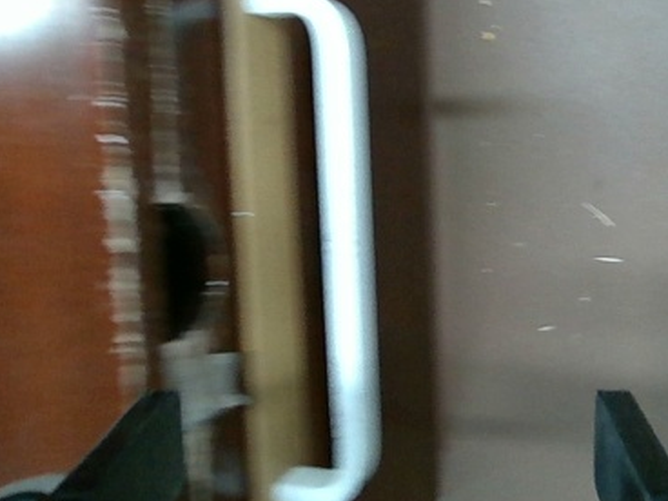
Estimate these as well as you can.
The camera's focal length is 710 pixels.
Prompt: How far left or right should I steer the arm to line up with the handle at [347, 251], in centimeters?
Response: 1.6 cm left.

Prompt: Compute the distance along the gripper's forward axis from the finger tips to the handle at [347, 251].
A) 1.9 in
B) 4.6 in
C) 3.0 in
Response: A

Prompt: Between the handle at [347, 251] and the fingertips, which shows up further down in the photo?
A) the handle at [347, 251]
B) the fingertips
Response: B

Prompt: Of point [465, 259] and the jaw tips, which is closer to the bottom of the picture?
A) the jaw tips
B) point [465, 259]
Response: A

